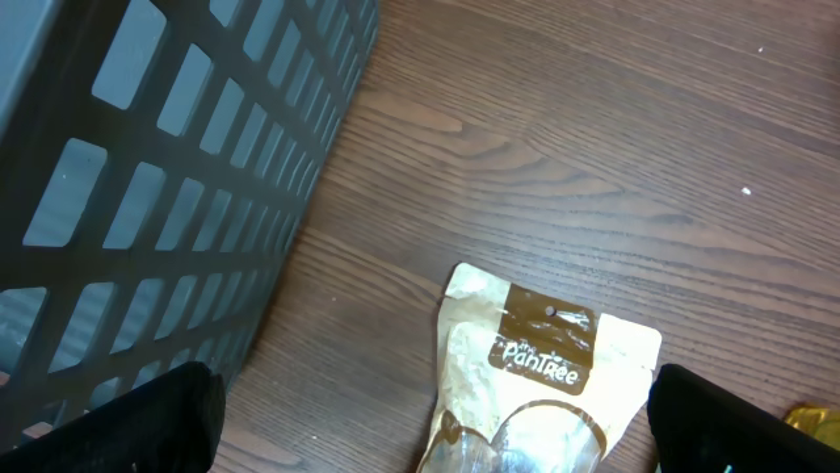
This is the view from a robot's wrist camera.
Input: Would lining up on the snack bag at column 550, row 361 mean heading right?
[a] No
[b] Yes
Output: b
Input: How far is the snack bag at column 550, row 361 beyond where the jaws currently end, along the gripper axis?
[a] 0.160 meters
[b] 0.098 meters
[c] 0.037 meters
[d] 0.060 meters
Output: a
